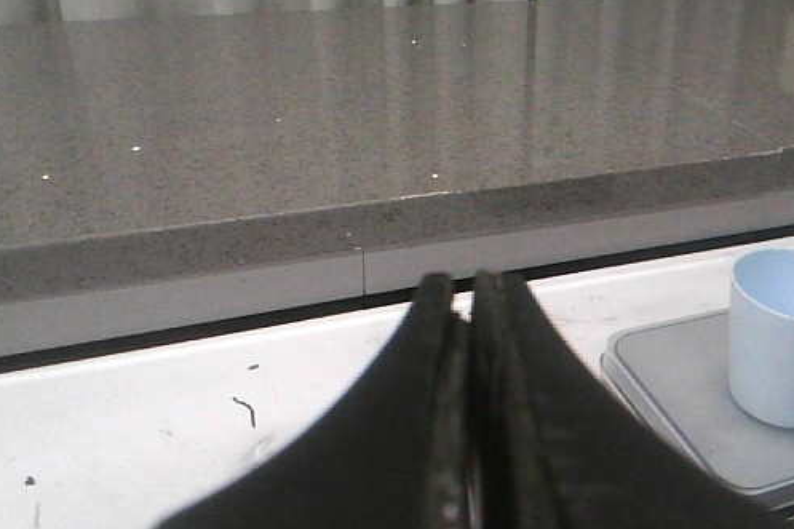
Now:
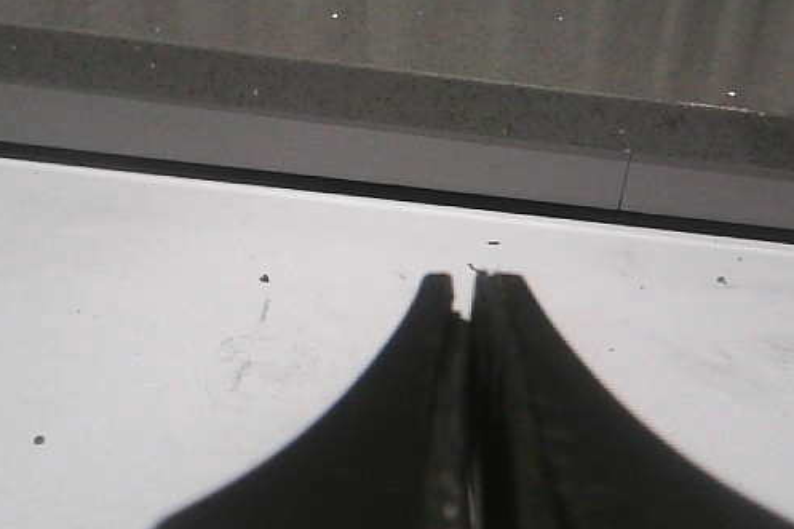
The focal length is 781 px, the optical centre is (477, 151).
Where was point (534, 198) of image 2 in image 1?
[285, 308]
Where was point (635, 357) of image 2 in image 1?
hidden
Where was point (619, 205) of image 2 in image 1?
[364, 291]
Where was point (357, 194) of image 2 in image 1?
[109, 352]
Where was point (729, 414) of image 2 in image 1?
hidden
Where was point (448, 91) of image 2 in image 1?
[178, 240]
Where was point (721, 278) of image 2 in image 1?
hidden
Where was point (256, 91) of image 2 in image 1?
out of view
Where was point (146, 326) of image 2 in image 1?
out of view
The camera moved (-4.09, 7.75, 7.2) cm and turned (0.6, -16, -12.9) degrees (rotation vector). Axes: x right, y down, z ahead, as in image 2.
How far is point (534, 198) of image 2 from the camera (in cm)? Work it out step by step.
In image 1: (285, 308)
Lens distortion: small
Corrected for the turn = (285, 308) rotated by (-0.6, 16, 12.9) degrees = (475, 290)
Parallax in y = 290 - 198 = 92 px
Pixels from centre = 290 - 151 = 139 px
Depth = (focal length × move down - pixels from centre × move ahead) / parallax = (781 × 7.75 - 139 × 7.2) / 92 = (6052.75 - 1000.8) / 92 = 5051.95 / 92 = 54.9 cm
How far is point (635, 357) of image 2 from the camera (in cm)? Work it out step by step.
In image 1: hidden, so can't triangulate
Depth by eye ≈ 41.8 cm
